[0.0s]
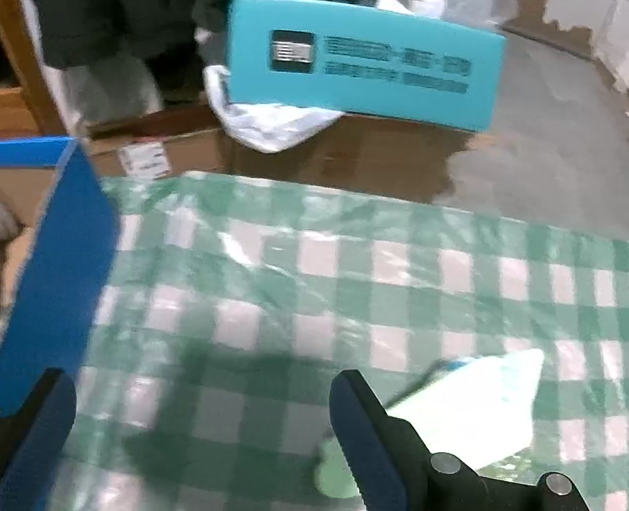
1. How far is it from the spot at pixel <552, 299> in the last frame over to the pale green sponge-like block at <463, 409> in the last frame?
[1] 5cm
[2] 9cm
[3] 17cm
[3] 17cm
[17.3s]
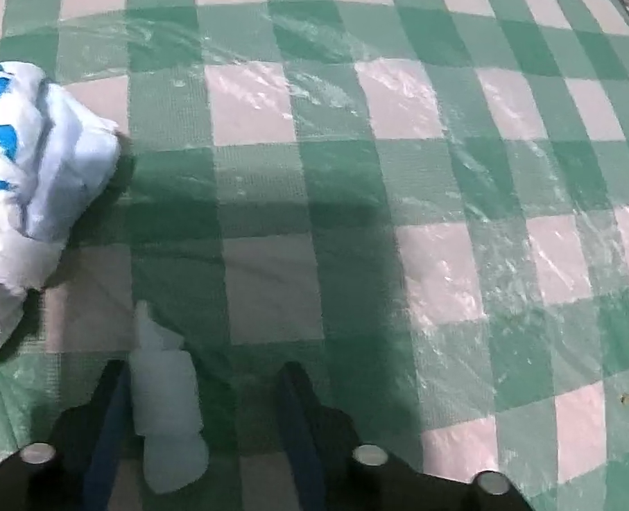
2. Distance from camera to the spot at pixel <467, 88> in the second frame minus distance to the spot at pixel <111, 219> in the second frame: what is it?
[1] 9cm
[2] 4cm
[2] 4cm
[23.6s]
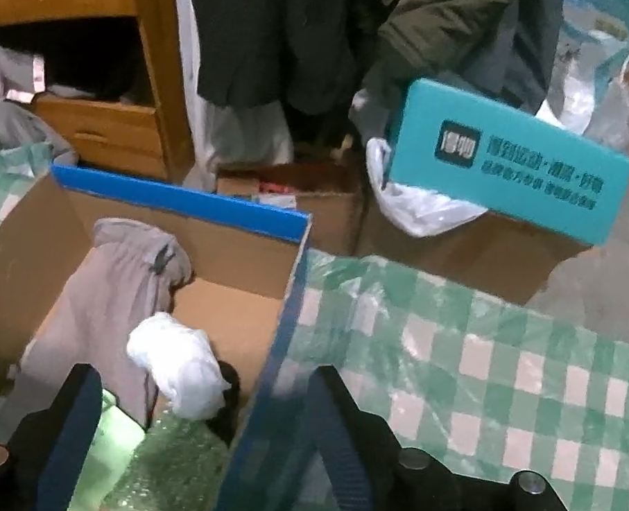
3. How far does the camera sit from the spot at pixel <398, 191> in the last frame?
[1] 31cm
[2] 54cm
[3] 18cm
[2] 54cm
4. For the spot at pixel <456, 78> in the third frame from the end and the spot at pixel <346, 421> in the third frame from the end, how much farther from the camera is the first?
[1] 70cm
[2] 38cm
[2] 38cm
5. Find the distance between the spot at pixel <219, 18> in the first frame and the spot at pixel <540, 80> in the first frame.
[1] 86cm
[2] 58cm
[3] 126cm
[3] 126cm
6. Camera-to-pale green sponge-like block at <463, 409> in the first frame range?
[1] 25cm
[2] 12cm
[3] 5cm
[1] 25cm
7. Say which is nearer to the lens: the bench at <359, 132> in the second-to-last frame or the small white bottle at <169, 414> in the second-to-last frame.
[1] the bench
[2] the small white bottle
[2] the small white bottle
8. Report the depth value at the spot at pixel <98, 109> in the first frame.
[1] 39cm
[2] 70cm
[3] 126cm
[2] 70cm
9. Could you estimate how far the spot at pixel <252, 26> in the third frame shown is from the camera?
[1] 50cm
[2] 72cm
[1] 50cm
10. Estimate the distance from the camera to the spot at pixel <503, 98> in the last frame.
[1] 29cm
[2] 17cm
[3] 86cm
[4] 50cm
[4] 50cm
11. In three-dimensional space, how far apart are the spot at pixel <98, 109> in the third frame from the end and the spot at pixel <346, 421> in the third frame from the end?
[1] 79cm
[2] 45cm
[1] 79cm
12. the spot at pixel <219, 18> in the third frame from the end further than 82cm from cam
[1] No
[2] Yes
[1] No
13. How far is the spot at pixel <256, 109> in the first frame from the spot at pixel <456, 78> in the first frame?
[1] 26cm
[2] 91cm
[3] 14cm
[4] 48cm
[1] 26cm
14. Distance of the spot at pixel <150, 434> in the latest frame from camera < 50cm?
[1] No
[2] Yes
[2] Yes
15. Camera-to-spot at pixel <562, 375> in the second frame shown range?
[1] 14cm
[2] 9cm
[1] 14cm
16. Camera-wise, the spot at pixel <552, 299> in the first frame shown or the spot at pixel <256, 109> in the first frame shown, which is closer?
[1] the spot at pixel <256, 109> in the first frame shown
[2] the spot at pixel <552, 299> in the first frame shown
[2] the spot at pixel <552, 299> in the first frame shown
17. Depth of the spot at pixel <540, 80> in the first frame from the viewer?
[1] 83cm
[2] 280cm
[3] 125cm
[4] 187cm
[3] 125cm
